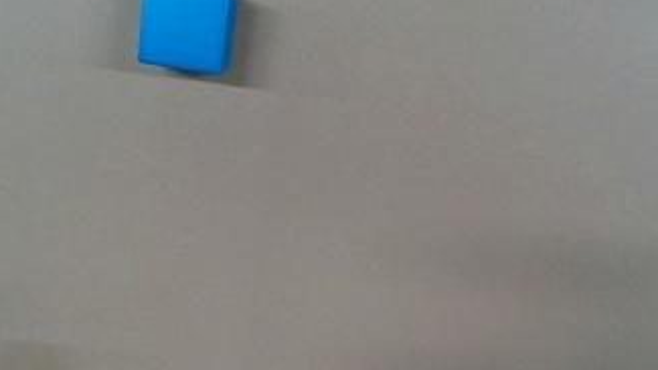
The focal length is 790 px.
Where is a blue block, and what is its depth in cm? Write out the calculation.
Pixel: (189, 17)
Edge pixels: (143, 20), (233, 30)
Span in the image = sqrt((233 - 143)^2 + (30 - 20)^2) = 91 px
Real span ≈ 5.3 cm
Distance = focal length * real span / span in the image = 790 * 5.3 / 91 = 46.0 cm
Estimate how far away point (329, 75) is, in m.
0.51
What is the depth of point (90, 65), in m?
0.51
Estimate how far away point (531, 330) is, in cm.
56.5
